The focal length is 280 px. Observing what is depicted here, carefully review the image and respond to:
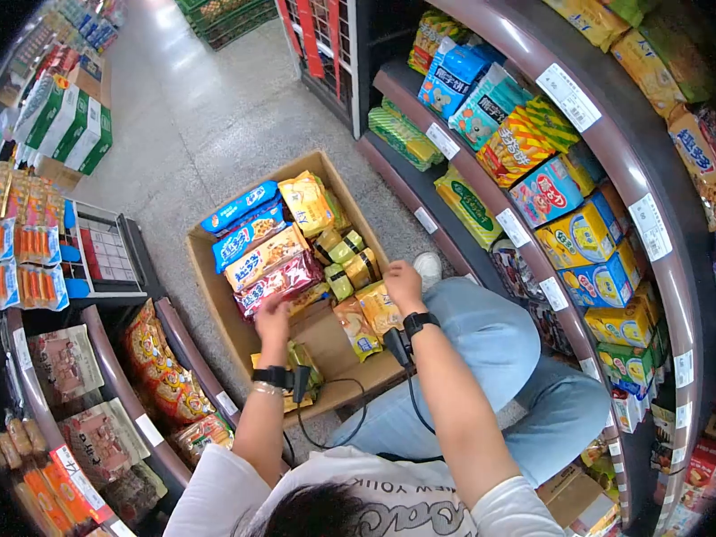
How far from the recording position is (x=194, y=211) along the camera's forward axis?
90.6cm

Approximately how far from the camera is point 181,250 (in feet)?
3.00

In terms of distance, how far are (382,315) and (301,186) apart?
379 millimetres

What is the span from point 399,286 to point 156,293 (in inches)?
34.19

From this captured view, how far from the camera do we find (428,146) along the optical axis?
27.47 inches

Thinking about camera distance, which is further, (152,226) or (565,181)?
(152,226)

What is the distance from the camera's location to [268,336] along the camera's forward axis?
461 mm

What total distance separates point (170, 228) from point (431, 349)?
3.456ft

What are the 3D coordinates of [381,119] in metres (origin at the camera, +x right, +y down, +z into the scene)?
(0.064, -0.421, 0.700)

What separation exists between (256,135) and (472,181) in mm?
818

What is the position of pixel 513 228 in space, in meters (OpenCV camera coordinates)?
(0.307, -0.079, 0.481)

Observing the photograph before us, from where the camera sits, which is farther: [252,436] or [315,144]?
[315,144]

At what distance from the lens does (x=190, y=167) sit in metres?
0.92

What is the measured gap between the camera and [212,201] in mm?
905

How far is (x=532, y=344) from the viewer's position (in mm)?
342

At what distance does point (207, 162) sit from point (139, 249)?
1.498 feet

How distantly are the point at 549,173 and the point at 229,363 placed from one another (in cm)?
104.3

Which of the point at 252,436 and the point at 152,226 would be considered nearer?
the point at 252,436

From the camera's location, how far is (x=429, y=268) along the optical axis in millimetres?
809

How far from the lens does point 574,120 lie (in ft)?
0.66

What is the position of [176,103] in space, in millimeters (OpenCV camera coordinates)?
(-900, -808, 953)
